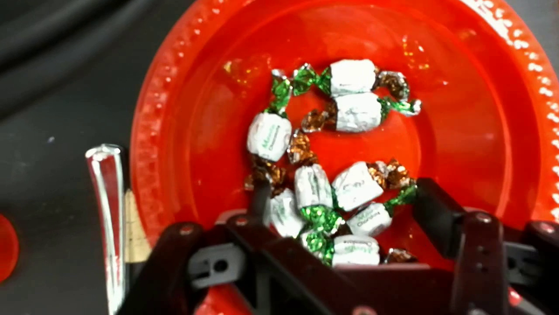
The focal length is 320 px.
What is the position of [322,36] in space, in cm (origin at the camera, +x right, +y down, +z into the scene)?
(1.9, -5.7, 15.2)

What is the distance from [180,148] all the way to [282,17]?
7.2 cm

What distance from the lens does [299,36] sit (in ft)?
0.49

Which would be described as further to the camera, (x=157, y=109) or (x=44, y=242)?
(x=44, y=242)

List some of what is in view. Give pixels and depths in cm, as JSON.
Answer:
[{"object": "round red plastic bowl", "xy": [153, 122], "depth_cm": 12.2}]

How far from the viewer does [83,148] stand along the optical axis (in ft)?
0.55

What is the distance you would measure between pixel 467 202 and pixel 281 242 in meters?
0.10

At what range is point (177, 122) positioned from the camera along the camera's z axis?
0.13m

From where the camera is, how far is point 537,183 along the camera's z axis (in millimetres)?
132

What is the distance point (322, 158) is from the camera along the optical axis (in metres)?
0.17

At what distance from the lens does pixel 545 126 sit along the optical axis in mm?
133

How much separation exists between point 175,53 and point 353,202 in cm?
10.4

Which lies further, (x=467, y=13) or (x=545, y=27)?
(x=545, y=27)

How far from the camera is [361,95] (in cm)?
15.7

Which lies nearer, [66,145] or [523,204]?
[523,204]

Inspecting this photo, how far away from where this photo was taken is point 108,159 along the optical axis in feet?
0.53

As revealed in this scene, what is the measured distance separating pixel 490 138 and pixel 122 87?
185 millimetres

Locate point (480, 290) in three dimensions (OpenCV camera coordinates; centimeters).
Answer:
(4.7, 3.1, 7.6)
